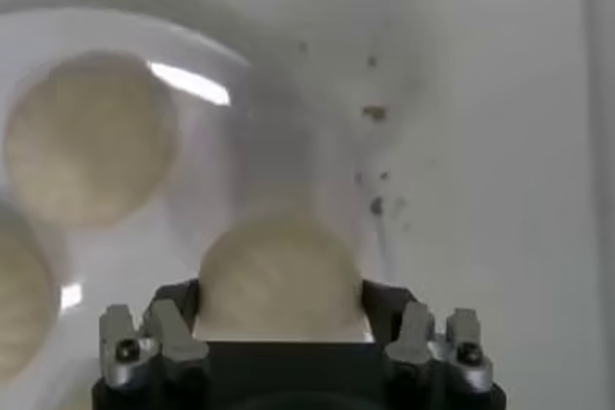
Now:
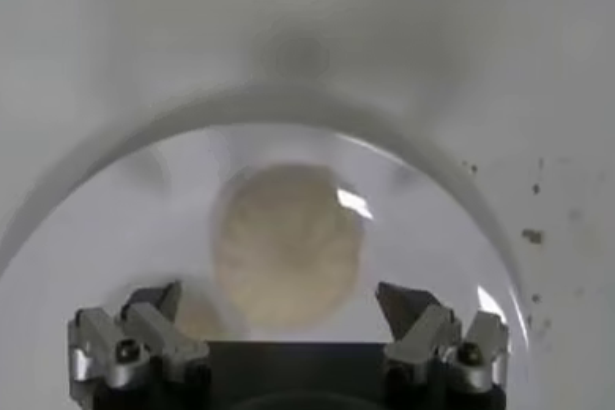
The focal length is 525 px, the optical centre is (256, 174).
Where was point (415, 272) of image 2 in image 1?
[247, 156]
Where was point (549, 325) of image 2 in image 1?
[398, 202]
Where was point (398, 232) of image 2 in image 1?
[222, 116]
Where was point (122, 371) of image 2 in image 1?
on the gripper
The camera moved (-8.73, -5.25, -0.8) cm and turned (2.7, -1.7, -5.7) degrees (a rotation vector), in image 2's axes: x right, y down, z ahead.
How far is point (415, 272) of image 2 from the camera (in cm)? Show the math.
Same point in image 1: (247, 156)
Lens distortion: small
Without the rotation = (247, 156) rotated by (-2.7, 1.7, 5.7) degrees = (263, 181)
Disparity in x = 263 − 415 = -152 px
Pixels from centre = 263 − 256 = 7 px
Depth = (focal length × move right − pixels from centre × move ahead) ÷ disparity = (525 × (-8.73) − 7 × (-0.8)) ÷ (-152) = (-4583.25 − (-5.6)) ÷ (-152) = -4577.65 ÷ (-152) = 30.1 cm
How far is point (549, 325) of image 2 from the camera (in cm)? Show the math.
Same point in image 1: (398, 202)
Lens distortion: small
Without the rotation = (398, 202) rotated by (-2.7, 1.7, 5.7) degrees = (411, 242)
Disparity in x = 411 − 549 = -138 px
Pixels from centre = 411 − 256 = 155 px
Depth = (focal length × move right − pixels from centre × move ahead) ÷ disparity = (525 × (-8.73) − 155 × (-0.8)) ÷ (-138) = (-4583.25 − (-124)) ÷ (-138) = -4459.25 ÷ (-138) = 32.3 cm
